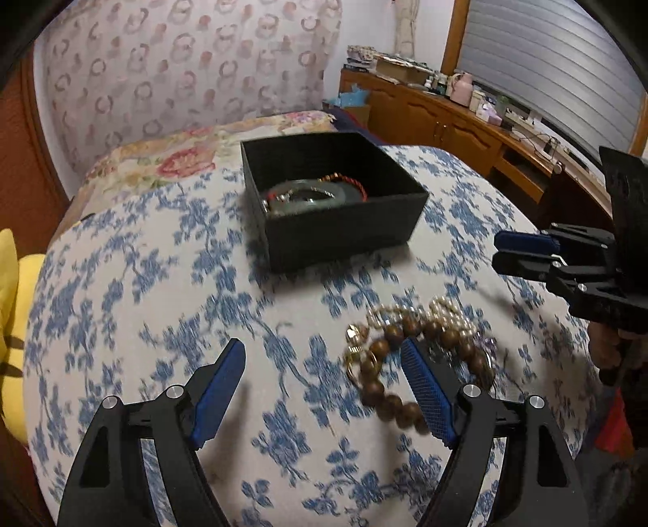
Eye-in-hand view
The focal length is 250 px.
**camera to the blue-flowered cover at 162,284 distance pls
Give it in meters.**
roughly 0.168 metres

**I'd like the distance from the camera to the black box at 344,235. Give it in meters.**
roughly 0.177 metres

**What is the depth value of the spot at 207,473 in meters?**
roughly 0.097 metres

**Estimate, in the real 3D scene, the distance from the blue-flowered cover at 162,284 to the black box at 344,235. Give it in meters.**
roughly 0.148 metres

